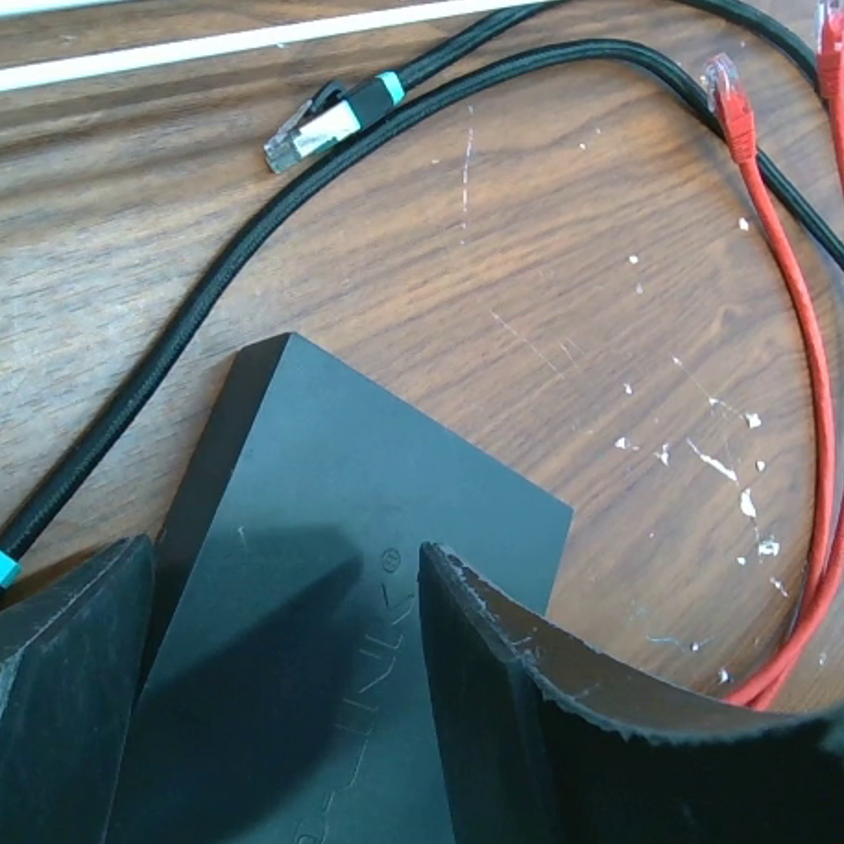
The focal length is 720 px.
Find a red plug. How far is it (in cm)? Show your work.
Pixel: (724, 91)
Endpoints: (712, 59), (752, 161)
Size in pixels = √((752 - 712)² + (161 - 59)²) = 110 px
Physical size ≈ 4.6 cm
Depth = focal length × physical size / size in pixels = 720 × 4.6 / 110 = 30.1 cm
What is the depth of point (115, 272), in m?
0.159
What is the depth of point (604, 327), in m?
0.249
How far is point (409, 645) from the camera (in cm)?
15.5
